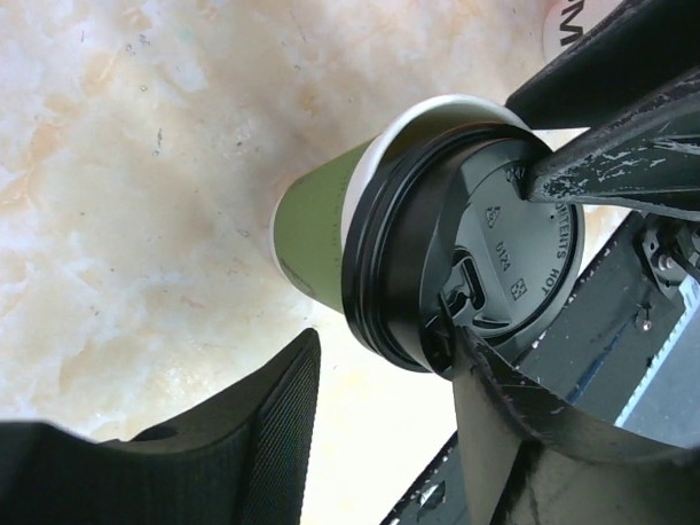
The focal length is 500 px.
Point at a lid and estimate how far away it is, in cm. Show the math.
Location: (463, 252)
Opposite edges: (446, 371), (480, 124)
Size in the image = √((480 - 446)² + (371 - 124)²) = 249 px
Actual size ≈ 7.4 cm
Depth = focal length · actual size / size in the image = 500 · 7.4 / 249 = 14.9 cm
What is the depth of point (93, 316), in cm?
19.9
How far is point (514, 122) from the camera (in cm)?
16.2
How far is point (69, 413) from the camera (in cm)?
19.7
